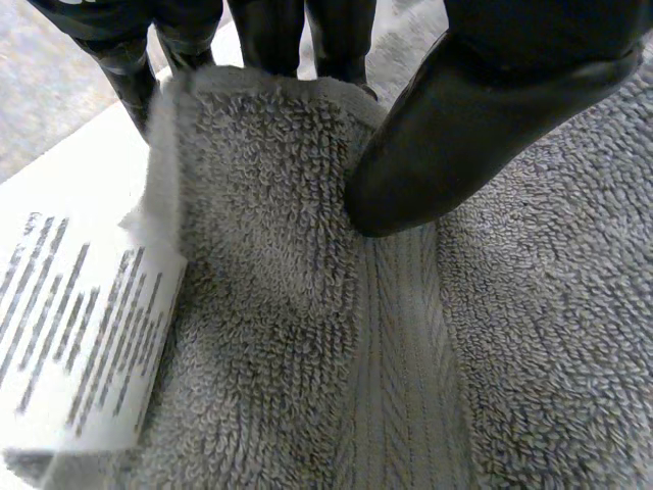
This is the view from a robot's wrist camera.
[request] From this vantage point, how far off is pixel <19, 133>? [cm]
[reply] 58.2 centimetres
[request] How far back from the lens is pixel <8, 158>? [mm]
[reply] 584 millimetres
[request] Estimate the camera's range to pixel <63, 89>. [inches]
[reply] 23.5 inches
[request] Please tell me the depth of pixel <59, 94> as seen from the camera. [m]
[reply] 0.595 metres
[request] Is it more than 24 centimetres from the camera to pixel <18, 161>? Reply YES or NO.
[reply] YES
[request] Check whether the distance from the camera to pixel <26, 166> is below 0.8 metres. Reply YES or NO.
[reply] YES
